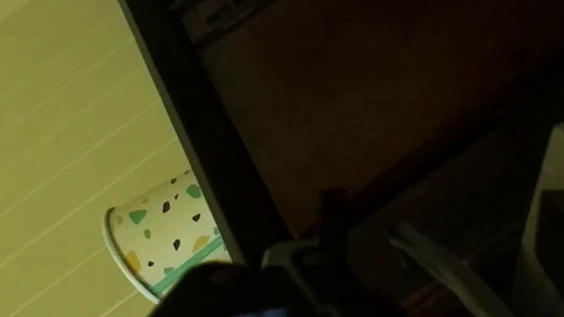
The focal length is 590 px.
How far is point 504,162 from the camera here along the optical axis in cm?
20.6

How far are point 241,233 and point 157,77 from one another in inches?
4.61

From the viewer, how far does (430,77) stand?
23.9 centimetres

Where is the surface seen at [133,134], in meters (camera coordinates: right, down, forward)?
(-0.191, -0.032, 0.788)

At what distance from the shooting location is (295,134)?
0.26 m

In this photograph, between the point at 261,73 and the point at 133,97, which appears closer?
the point at 261,73

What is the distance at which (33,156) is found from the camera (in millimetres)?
865

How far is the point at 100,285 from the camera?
668 mm

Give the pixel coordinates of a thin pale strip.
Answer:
[464, 292]

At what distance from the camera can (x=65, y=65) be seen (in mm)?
961

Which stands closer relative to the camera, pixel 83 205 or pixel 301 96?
pixel 301 96

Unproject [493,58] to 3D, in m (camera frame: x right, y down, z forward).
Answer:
(0.086, -0.040, 0.229)

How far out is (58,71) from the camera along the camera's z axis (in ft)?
3.15

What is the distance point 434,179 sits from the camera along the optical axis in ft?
0.71

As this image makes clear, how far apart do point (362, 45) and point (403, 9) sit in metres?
0.03

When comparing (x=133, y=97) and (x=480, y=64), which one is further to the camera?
(x=133, y=97)

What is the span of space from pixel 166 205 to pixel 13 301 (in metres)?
0.41
